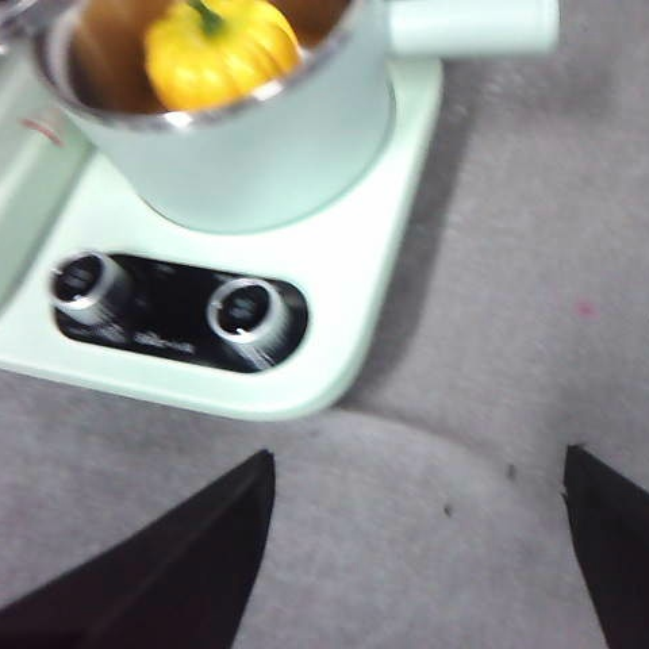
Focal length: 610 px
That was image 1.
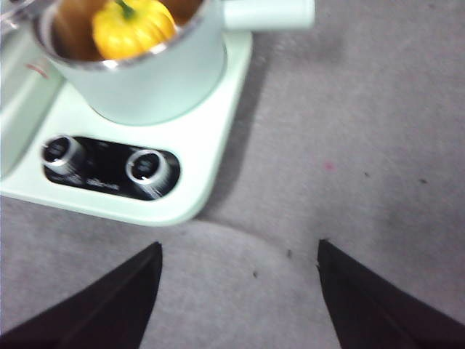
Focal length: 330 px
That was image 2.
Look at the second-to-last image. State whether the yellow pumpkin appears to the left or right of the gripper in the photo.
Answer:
left
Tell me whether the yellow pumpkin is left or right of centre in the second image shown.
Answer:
left
